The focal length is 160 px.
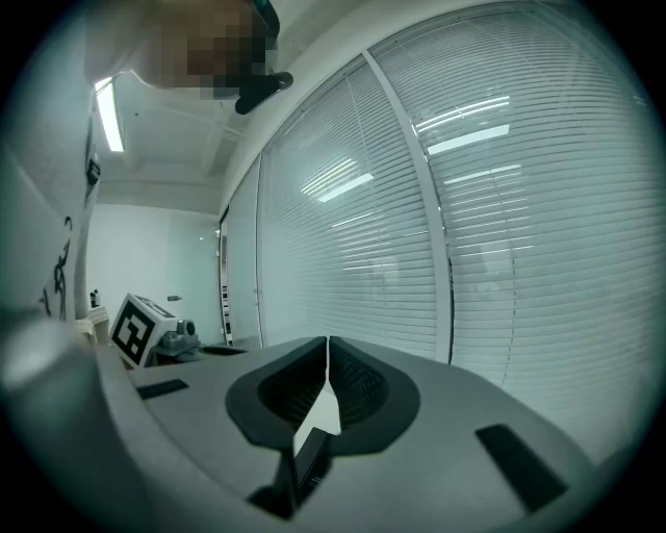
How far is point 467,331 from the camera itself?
0.968 feet

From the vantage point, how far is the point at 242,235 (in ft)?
4.555

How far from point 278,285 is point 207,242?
276.6 cm

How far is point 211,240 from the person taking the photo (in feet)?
8.598

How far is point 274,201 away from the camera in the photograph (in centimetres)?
96.1

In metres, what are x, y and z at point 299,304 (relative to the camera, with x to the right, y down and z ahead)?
(-0.171, 0.203, 0.754)

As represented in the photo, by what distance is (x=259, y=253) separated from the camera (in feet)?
3.574

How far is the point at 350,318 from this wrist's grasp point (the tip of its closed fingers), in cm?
46.7

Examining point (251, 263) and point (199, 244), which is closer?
point (251, 263)

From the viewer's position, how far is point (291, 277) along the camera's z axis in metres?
0.796

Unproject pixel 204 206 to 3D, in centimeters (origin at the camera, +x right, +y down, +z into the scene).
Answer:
(-261.8, -115.5, 255.6)

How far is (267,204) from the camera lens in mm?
1027

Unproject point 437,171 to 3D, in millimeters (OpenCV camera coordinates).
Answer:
(280, -249, 343)

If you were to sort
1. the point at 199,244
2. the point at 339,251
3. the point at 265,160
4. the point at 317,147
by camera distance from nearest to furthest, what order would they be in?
the point at 339,251, the point at 317,147, the point at 265,160, the point at 199,244

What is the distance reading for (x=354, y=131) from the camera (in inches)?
21.01

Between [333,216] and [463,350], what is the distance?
0.606 m

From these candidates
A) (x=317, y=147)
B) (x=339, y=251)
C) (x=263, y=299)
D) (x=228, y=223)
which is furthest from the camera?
(x=228, y=223)

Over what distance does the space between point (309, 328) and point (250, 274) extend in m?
0.809

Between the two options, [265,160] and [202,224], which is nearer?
[265,160]

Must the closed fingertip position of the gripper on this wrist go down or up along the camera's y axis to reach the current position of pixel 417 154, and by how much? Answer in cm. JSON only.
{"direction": "up", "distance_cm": 34.7}

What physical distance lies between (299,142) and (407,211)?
2.727 feet

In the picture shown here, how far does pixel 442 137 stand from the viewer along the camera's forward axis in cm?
32.0

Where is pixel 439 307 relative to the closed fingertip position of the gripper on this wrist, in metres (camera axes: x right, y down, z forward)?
(0.250, 0.048, 0.208)

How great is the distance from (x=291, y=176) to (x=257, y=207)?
49.1 centimetres

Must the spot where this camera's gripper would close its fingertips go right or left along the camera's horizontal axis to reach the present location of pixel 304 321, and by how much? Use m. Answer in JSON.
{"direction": "left", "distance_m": 0.134}

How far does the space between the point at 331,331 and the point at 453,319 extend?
43.7cm

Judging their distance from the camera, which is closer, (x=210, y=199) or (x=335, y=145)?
(x=335, y=145)
